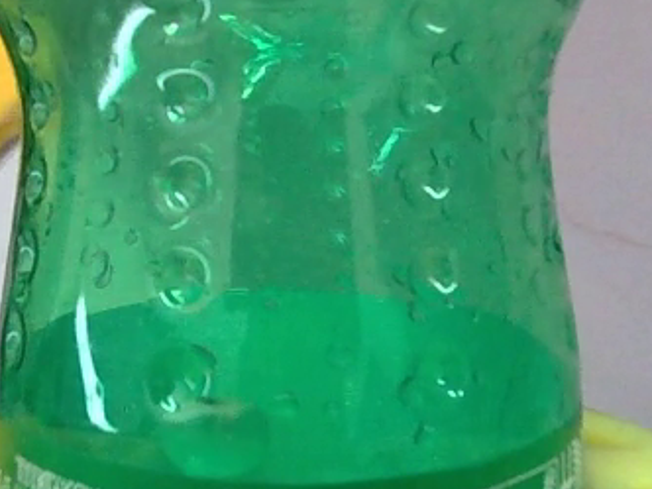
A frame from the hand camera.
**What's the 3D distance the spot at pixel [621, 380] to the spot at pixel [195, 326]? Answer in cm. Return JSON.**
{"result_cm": 40.9}

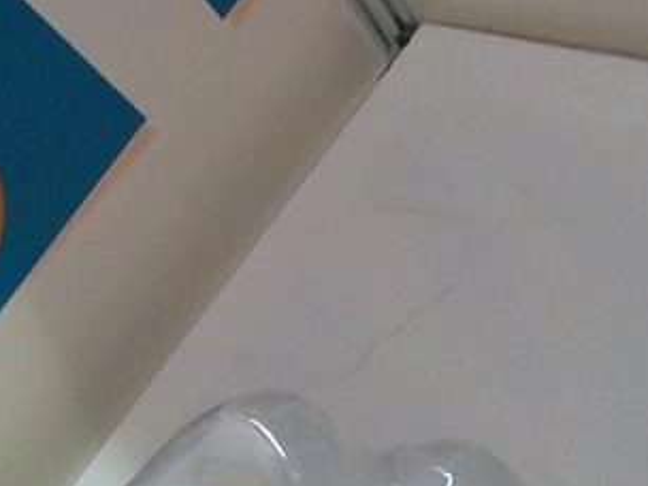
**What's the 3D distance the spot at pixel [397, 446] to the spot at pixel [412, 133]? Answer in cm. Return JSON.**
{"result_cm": 28.5}

